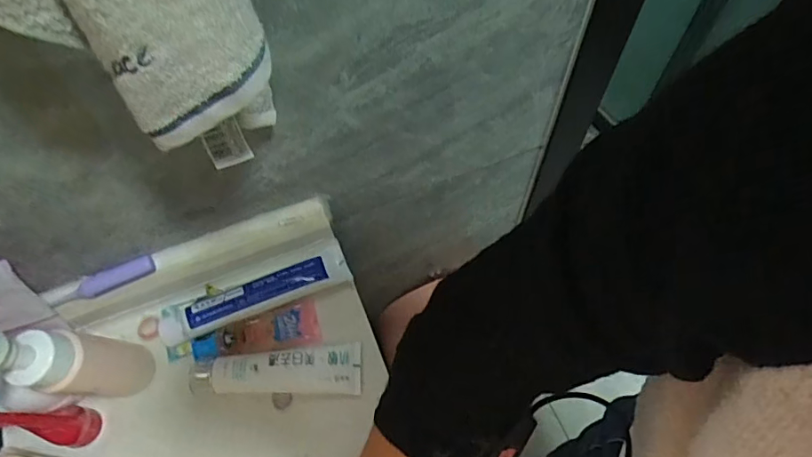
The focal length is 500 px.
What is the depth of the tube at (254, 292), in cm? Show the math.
Opposite edges: (158, 328), (344, 257)
Actual span ≈ 22.1 cm
Span in pixels = √((344 - 158)² + (328 - 257)²) = 199 px
Distance from the camera = focal length · actual span / span in pixels = 500 · 22.1 / 199 = 55.5 cm
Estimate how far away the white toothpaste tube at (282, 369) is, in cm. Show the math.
Opposite edges: (204, 364), (362, 364)
Actual span ≈ 16.1 cm
Span in pixels = 362 - 204 = 158 px
Distance from the camera = focal length · actual span / span in pixels = 500 · 16.1 / 158 = 50.9 cm
